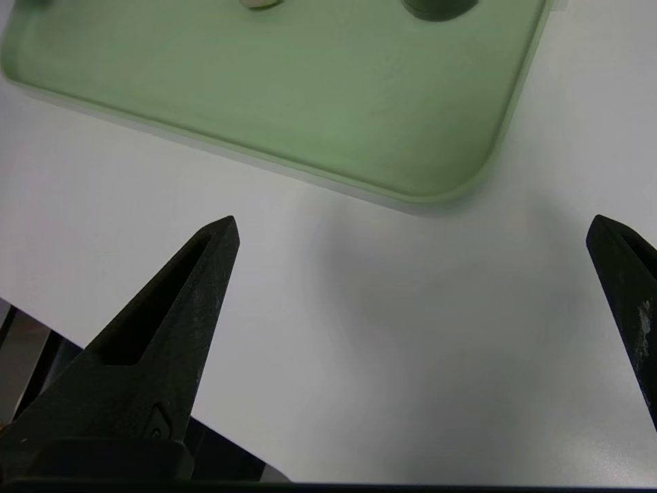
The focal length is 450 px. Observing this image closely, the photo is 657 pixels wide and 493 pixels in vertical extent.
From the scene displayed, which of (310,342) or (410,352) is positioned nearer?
(410,352)

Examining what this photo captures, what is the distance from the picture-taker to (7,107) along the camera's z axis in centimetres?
36.0

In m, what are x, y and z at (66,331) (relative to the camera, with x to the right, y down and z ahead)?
(-0.163, 0.053, 0.295)

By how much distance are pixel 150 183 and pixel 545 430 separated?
0.254 metres

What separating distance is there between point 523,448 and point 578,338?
5.1 cm

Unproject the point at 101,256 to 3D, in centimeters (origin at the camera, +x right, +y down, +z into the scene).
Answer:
(-14.1, 0.6, 29.3)

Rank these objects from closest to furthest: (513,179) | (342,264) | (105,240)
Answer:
1. (513,179)
2. (342,264)
3. (105,240)

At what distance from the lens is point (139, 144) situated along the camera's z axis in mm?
295

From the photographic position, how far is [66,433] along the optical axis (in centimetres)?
6.4

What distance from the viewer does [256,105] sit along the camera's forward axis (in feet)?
0.847

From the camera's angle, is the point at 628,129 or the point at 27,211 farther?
the point at 27,211

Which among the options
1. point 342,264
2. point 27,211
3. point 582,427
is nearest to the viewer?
point 582,427

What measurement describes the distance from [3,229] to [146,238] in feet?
0.442

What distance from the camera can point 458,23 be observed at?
21.4cm

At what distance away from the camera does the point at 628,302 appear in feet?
0.298

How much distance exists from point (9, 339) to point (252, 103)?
0.375 m

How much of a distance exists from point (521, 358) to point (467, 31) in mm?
157

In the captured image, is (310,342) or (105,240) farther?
(105,240)

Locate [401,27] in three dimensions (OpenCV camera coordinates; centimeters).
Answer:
(3.8, -11.3, 22.7)

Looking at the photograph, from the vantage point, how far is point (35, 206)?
32.8 cm

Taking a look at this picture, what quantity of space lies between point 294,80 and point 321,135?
0.128 feet

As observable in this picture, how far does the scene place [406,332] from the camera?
202 millimetres

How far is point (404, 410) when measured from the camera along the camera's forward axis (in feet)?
0.647
